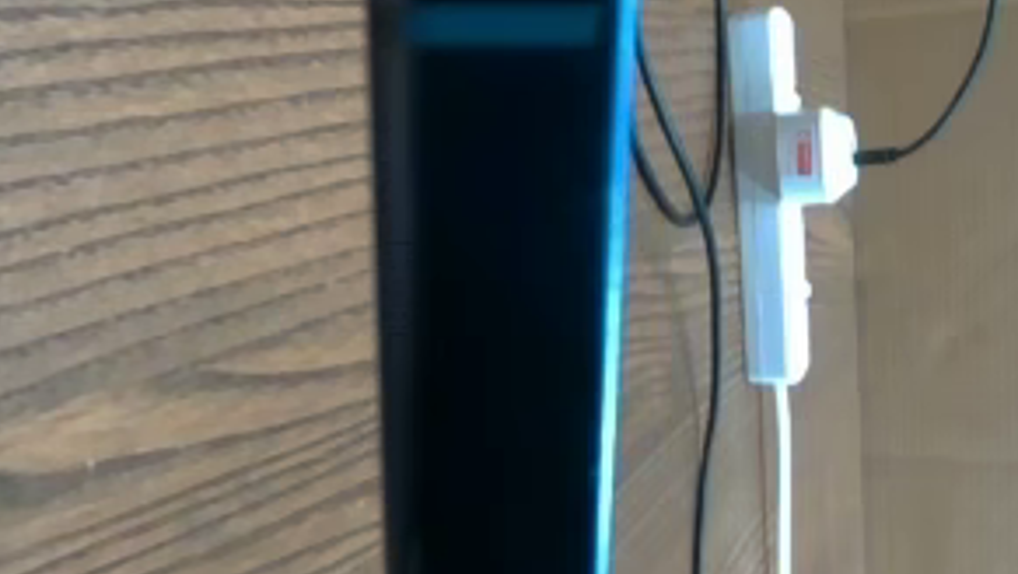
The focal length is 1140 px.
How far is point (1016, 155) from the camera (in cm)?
92.7
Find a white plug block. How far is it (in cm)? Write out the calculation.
Location: (795, 169)
Endpoints: (787, 14), (807, 371)
Span in the image = sqrt((807 - 787)^2 + (371 - 14)^2) = 358 px
True span: about 20.2 cm
Depth = focal length * true span / span in the image = 1140 * 20.2 / 358 = 64.3 cm
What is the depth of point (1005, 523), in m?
0.973
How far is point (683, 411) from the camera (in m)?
0.522
